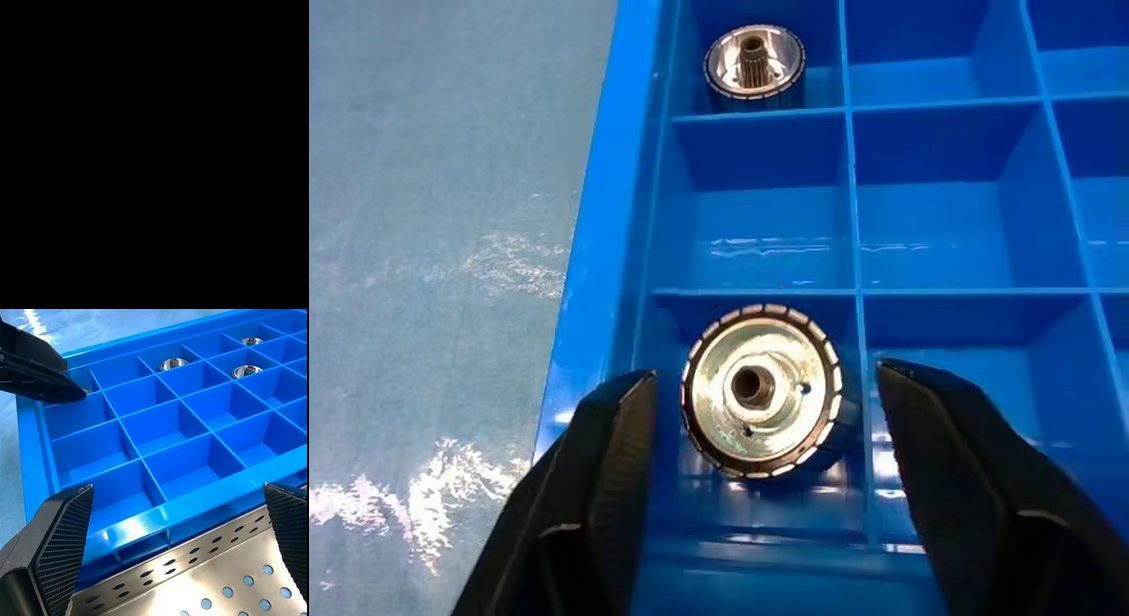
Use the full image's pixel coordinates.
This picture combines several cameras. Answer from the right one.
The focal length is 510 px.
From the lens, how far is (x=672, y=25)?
151mm

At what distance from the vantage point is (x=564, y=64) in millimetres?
222

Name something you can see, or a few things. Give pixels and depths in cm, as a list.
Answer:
- roller (761, 396): 11.3 cm

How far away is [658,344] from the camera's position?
129mm

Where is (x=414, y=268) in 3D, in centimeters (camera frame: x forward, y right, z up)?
(18.9, -11.5, 1.7)

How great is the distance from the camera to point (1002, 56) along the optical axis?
0.156 metres

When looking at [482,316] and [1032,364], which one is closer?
[1032,364]

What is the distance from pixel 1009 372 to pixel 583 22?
0.227m

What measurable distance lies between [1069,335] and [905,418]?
2.20 inches

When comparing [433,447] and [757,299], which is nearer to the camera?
[757,299]

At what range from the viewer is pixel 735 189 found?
175 millimetres

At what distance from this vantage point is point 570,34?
229 millimetres

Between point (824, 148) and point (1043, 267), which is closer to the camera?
point (1043, 267)

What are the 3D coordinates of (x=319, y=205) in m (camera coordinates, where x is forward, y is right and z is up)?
(0.207, -0.166, 0.045)

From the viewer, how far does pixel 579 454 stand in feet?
0.235

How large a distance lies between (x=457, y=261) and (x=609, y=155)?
99mm

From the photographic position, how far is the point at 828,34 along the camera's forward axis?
0.179m

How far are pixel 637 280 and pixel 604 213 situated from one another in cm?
1.7
